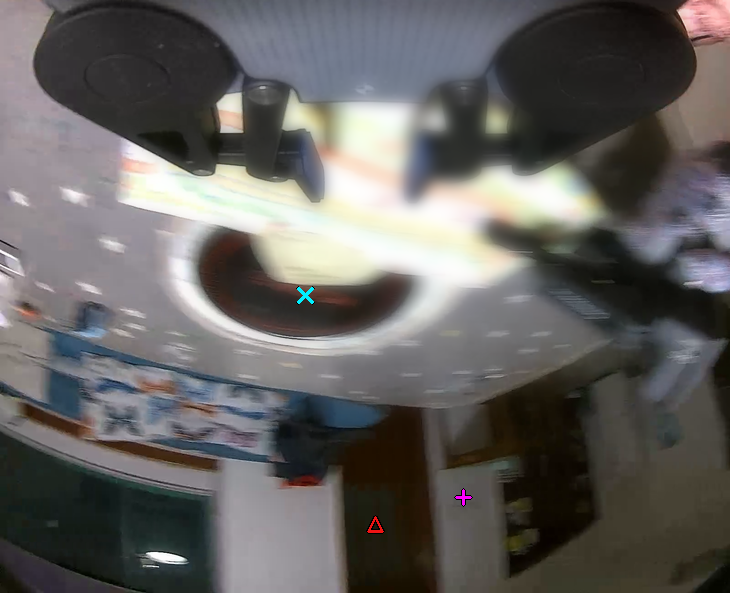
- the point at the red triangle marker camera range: 2.0 meters.
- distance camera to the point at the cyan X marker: 0.4 meters.
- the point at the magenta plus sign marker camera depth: 2.4 meters.
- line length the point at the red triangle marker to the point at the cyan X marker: 2.5 meters.
